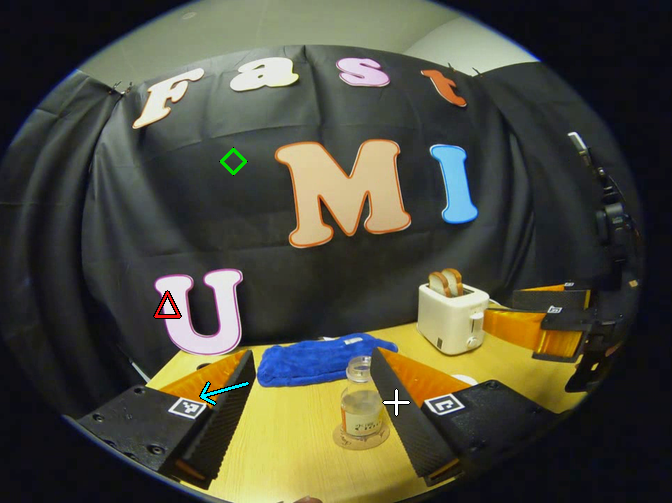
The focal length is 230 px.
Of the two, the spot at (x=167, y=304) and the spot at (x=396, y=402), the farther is the spot at (x=167, y=304).
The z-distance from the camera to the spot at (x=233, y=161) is 52.8 cm.
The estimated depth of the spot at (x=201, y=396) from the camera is 6.7 cm.
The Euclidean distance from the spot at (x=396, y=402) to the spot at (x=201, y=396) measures 9.1 cm.
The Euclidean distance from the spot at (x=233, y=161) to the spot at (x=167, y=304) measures 50.9 cm.
